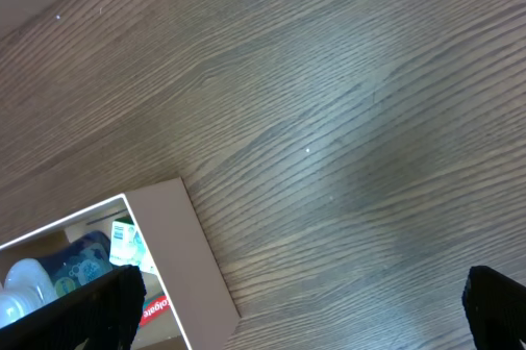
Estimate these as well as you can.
Q: Determine whether the bottle is within 70 centimeters of the end-effector fingertips. Return a boolean.
A: True
